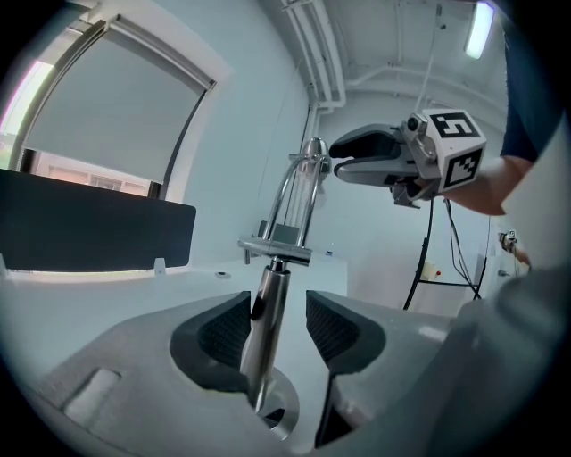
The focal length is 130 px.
What's the range from the camera to the spot at [360, 131] in metres? Digits only.
0.162
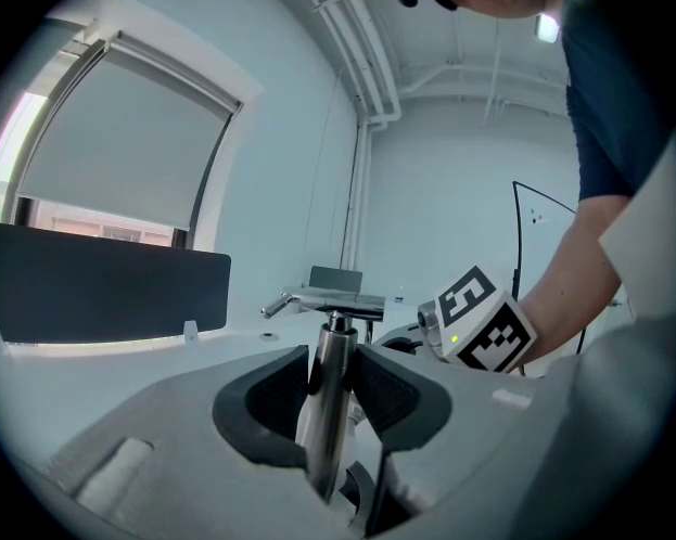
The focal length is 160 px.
What's the range from the camera to the spot at [330, 200] in metres? Digits only.
1.127
